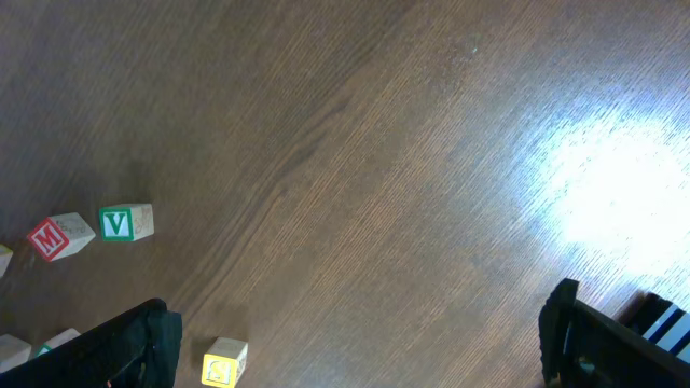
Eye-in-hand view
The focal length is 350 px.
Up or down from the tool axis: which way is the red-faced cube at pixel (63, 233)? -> down
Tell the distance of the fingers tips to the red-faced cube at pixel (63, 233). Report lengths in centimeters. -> 33.0 cm
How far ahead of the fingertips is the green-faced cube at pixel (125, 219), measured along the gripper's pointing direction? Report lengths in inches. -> 7.6 in
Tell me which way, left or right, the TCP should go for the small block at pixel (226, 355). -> left
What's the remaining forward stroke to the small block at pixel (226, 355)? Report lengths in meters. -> 0.154 m
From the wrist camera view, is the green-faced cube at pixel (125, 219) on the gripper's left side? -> yes
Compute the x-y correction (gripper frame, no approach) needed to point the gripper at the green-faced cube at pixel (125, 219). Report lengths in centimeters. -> left by 19.0 cm, down by 7.6 cm
